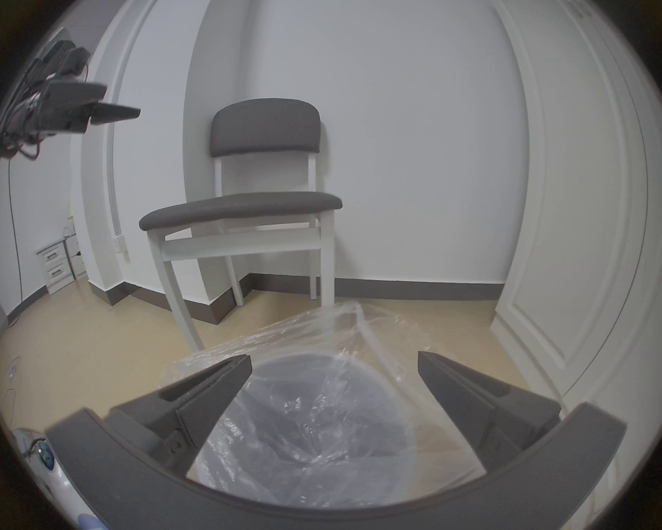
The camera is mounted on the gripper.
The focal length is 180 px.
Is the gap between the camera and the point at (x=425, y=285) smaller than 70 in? yes
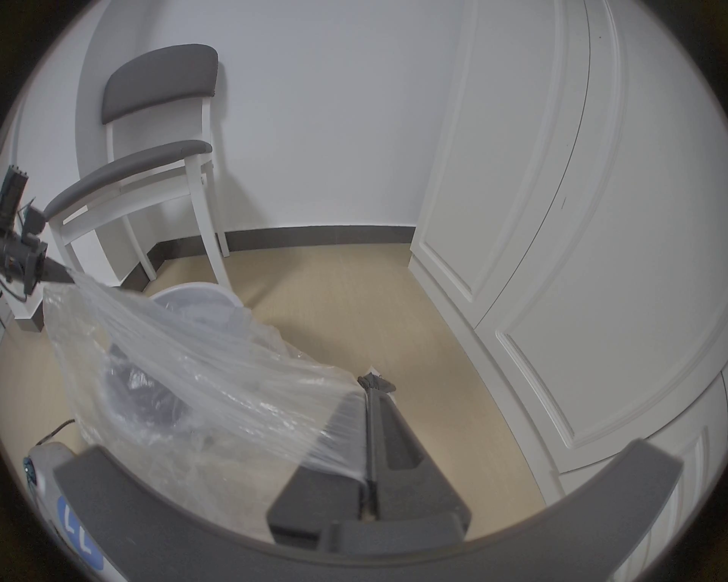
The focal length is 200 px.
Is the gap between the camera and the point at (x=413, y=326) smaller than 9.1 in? no
